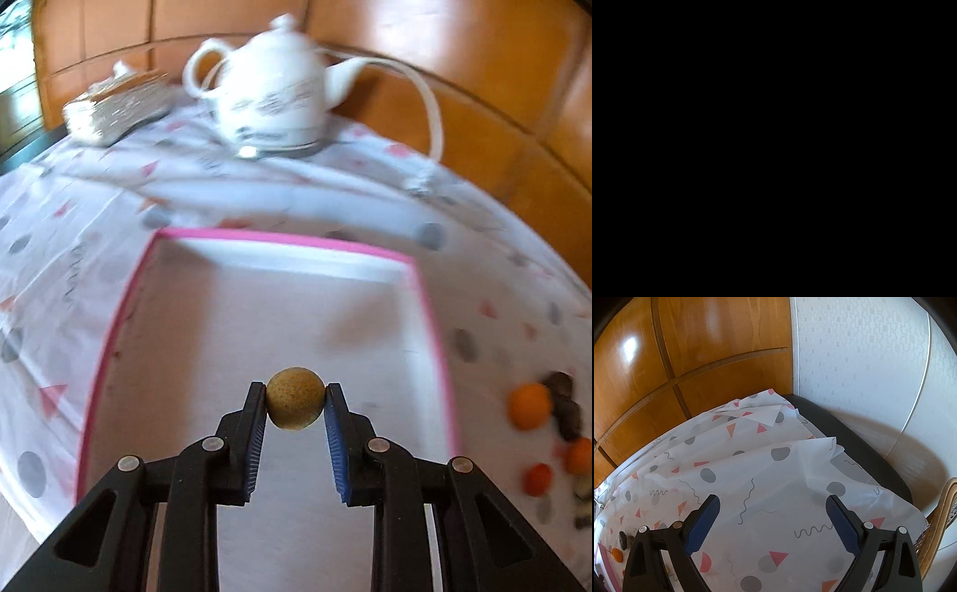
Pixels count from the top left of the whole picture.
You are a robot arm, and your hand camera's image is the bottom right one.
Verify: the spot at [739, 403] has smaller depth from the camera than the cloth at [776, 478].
nope
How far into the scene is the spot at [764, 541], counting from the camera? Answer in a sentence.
That's 0.178 metres.
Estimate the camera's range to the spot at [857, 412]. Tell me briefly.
Close to 0.308 metres.
